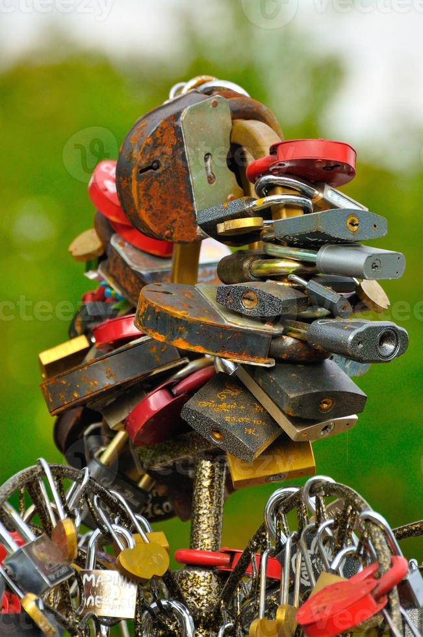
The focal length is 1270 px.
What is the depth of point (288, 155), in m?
0.821
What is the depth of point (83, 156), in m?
1.214
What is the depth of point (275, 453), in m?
0.844
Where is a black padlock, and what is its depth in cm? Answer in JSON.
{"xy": [312, 390], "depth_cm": 78.7}
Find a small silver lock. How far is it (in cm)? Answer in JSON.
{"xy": [108, 583], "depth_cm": 77.3}
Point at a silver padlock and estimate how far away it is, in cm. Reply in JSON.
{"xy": [346, 260], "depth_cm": 76.8}
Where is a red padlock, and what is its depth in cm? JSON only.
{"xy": [307, 161], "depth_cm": 81.9}
